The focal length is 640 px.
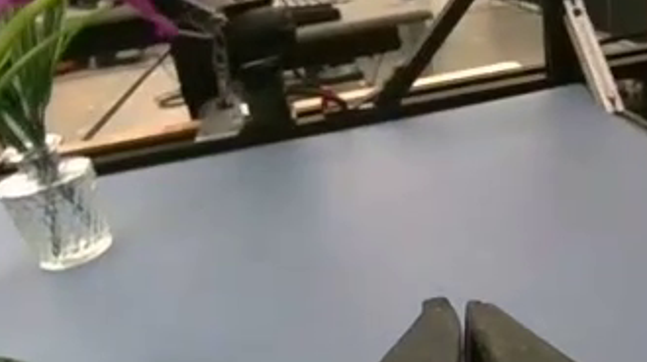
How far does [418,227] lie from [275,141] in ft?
1.015

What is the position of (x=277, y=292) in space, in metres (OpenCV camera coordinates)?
(-0.031, 0.079, 0.449)

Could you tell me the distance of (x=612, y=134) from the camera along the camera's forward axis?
592mm

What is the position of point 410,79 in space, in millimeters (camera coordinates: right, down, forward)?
(104, -119, 746)

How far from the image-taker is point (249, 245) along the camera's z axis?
522 millimetres

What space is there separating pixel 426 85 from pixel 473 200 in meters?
0.322

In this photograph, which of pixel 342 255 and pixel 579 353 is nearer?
pixel 579 353

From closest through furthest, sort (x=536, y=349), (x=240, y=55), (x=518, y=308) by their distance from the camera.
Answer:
(x=536, y=349)
(x=518, y=308)
(x=240, y=55)

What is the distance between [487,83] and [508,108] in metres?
0.091

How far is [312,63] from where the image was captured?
1079 millimetres

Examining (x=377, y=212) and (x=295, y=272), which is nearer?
(x=295, y=272)

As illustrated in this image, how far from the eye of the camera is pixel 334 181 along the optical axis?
61.4 cm

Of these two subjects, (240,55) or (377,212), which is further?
(240,55)

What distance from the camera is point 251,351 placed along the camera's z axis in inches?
15.40

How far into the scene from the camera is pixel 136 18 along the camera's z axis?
104.4 centimetres

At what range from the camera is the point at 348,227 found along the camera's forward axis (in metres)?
0.517

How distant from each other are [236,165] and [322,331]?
336mm

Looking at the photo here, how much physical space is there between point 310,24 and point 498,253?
0.746m

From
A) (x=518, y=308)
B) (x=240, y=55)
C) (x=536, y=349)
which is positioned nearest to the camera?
(x=536, y=349)

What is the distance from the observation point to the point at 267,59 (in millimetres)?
722

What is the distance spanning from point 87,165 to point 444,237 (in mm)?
304

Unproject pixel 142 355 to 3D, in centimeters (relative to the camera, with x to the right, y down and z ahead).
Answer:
(-11.3, 11.1, 41.2)

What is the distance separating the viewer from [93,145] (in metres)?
0.811
